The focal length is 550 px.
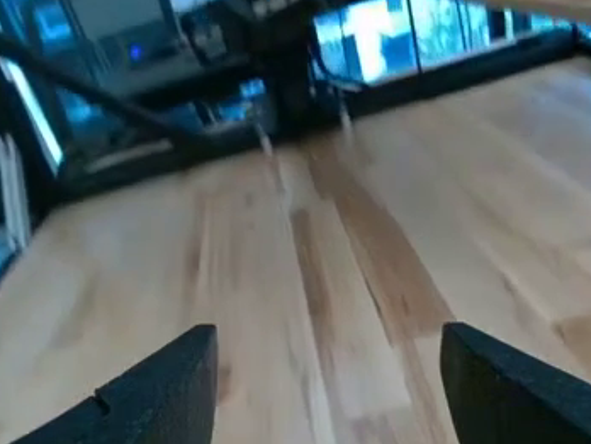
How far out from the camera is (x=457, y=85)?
0.740 meters

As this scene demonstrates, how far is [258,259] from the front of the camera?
1.551 ft

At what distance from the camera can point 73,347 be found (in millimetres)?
424

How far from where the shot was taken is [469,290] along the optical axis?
14.22 inches

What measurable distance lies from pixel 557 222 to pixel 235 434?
0.273 metres

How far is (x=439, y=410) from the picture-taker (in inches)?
11.00

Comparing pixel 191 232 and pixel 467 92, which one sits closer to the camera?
pixel 191 232

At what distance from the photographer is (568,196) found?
1.414 ft

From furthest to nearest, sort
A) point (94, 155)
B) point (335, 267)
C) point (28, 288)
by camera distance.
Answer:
1. point (94, 155)
2. point (28, 288)
3. point (335, 267)

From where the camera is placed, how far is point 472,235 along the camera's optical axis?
0.417 metres

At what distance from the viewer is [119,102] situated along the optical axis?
708 mm

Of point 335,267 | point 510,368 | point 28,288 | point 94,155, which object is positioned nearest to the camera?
point 510,368

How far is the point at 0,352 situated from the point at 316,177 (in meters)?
0.347

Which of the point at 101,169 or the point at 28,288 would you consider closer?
the point at 28,288

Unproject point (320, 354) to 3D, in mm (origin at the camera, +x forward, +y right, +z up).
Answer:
(343, 15, -83)

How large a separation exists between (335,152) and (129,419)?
604 millimetres

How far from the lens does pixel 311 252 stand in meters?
0.461

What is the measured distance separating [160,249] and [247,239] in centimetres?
9.3

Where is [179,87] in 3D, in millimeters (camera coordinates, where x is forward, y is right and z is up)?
(1083, -227, 260)

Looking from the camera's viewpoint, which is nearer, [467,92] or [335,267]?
[335,267]

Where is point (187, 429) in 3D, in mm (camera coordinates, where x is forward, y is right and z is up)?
(82, -16, -32)

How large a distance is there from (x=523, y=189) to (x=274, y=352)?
253 mm

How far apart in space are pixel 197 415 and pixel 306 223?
42.2cm
